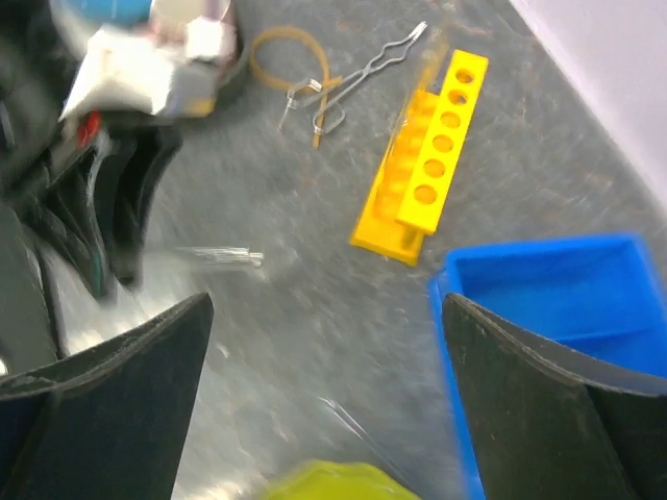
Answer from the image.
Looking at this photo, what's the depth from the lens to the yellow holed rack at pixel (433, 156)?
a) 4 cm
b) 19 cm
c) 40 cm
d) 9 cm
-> c
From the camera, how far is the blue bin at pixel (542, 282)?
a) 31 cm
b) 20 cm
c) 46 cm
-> c
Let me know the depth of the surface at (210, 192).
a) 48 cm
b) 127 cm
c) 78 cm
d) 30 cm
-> a
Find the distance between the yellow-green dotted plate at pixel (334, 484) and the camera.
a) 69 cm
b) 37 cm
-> b
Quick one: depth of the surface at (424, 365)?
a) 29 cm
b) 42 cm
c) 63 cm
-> b
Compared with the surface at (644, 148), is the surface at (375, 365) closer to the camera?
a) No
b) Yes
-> b
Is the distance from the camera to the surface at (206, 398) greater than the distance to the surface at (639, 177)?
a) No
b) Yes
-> a
